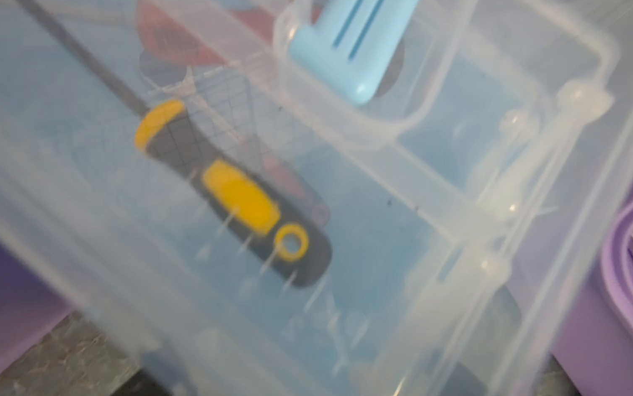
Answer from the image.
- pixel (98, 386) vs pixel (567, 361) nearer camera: Pixel (98, 386)
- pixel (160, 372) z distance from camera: 8.1 cm
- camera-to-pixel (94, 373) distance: 14.7 cm
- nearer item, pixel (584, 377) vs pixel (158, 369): Pixel (158, 369)
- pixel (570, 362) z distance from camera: 18.5 cm
